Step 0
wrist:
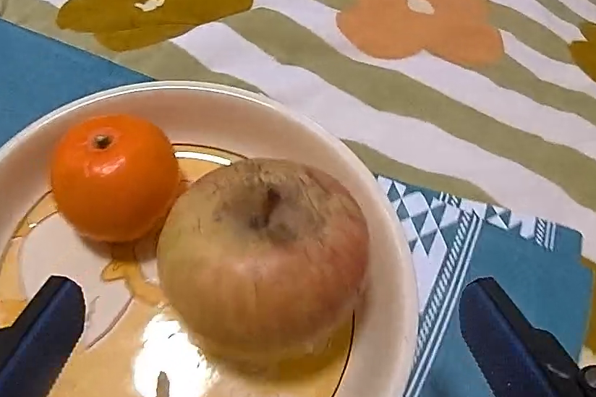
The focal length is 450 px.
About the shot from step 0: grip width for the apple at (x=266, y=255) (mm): 68
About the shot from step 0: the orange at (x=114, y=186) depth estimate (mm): 162
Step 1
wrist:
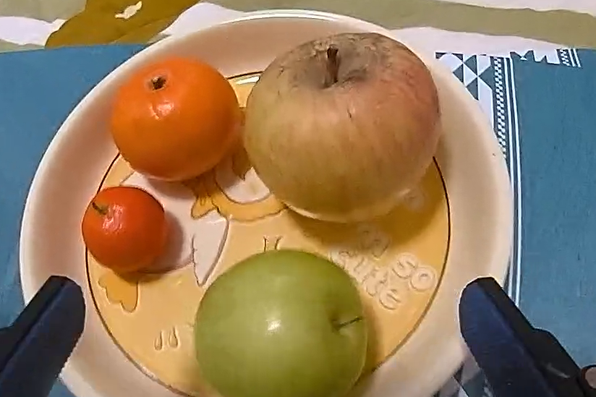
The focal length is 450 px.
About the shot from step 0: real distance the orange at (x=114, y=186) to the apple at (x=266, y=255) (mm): 72
